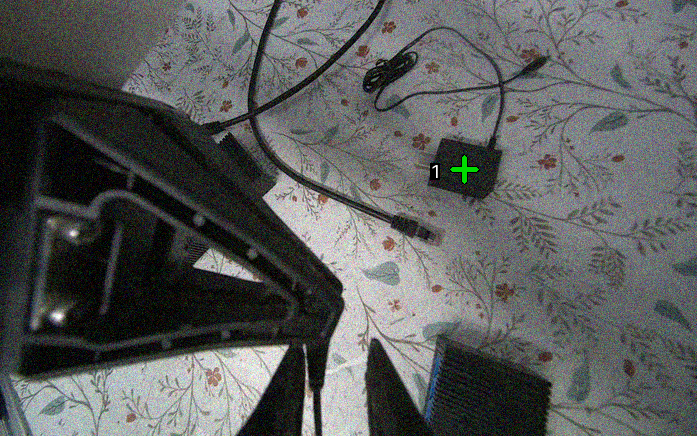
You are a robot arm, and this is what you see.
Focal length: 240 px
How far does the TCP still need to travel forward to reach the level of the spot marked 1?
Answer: 132 mm
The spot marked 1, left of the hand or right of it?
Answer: Right
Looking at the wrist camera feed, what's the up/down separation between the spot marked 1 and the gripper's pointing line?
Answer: 26 mm up
